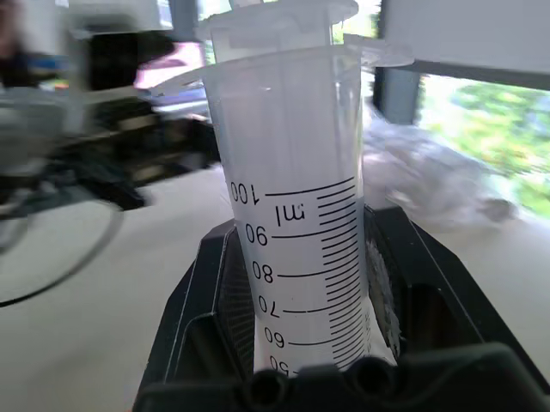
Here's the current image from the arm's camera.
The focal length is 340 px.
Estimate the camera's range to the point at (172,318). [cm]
6.4
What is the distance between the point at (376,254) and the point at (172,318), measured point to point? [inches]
1.9
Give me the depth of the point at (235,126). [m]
0.075
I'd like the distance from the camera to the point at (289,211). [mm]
76
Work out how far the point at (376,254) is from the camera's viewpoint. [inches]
3.1
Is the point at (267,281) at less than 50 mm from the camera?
no
